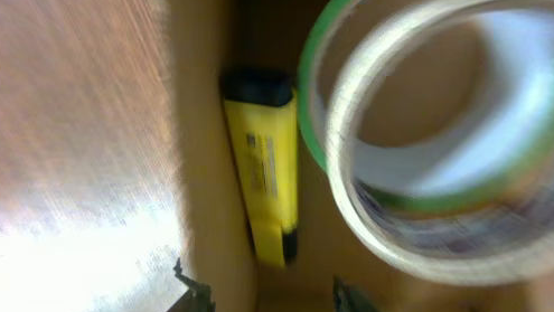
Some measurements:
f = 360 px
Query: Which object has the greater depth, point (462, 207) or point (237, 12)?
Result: point (237, 12)
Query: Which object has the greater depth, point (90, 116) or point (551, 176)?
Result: point (90, 116)
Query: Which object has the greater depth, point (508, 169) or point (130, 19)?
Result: point (130, 19)
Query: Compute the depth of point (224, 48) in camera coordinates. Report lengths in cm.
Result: 15.0
